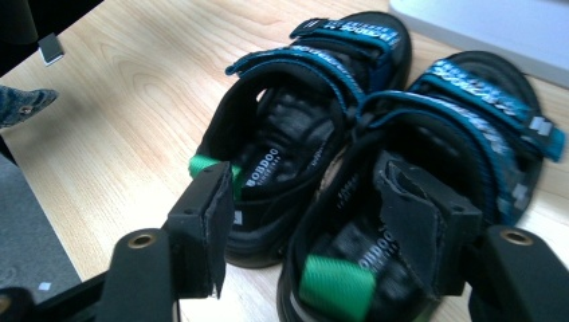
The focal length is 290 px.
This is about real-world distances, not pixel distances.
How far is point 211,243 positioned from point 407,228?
56mm

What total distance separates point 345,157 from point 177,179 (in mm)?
140

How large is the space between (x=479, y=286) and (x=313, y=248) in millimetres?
88

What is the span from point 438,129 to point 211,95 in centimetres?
18.6

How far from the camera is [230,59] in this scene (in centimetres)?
26.3

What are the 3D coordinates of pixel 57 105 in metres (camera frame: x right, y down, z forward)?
(-0.224, -0.055, 0.285)

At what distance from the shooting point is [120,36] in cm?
31.4

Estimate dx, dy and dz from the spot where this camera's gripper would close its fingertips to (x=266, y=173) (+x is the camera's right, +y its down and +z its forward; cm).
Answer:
(-1.9, 0.1, 6.1)

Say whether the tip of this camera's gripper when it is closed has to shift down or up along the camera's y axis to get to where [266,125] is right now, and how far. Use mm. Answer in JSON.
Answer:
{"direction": "up", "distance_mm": 29}

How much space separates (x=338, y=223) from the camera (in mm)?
149

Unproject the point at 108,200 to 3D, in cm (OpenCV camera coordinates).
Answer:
(-13.5, 3.1, 22.3)

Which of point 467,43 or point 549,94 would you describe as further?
point 467,43

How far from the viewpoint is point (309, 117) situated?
18.5cm

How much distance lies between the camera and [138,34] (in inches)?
12.16

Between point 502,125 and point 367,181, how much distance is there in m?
0.06

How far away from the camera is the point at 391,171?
95 millimetres

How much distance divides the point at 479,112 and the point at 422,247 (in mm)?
77

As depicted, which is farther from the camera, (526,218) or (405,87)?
(405,87)

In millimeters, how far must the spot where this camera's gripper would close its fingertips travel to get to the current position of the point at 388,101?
50

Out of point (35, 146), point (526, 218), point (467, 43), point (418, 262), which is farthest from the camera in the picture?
point (35, 146)

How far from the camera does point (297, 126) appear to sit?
0.18 metres

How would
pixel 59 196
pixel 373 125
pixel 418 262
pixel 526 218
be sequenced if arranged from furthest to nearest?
pixel 59 196, pixel 526 218, pixel 373 125, pixel 418 262

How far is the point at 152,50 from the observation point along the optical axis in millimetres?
292

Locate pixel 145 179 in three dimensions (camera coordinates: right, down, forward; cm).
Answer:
(-10.7, 1.4, 22.4)

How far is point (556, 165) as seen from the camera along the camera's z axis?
16.9 cm

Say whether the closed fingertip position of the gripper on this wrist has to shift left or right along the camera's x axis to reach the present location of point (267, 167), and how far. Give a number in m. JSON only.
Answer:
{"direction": "left", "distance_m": 0.019}

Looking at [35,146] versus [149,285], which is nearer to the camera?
[149,285]
